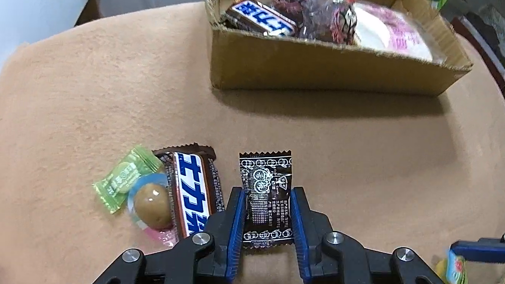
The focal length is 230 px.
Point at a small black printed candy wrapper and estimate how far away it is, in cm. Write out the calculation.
Position in the image: (265, 185)
Endpoints: (265, 152), (270, 247)
Size in pixels = √((270 − 265)² + (247 − 152)²) = 95 px
Actual size ≈ 5.1 cm
Distance from the camera = focal length × actual size / size in pixels = 230 × 5.1 / 95 = 12.3 cm
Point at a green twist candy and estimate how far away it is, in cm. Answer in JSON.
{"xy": [124, 180], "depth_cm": 12.7}
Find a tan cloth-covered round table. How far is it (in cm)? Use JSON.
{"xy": [82, 94], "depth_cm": 14.7}
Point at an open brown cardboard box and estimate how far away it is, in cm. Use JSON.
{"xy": [325, 68], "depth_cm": 14.8}
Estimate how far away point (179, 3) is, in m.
0.572
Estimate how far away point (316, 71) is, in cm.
15.3
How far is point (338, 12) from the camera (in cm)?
15.3
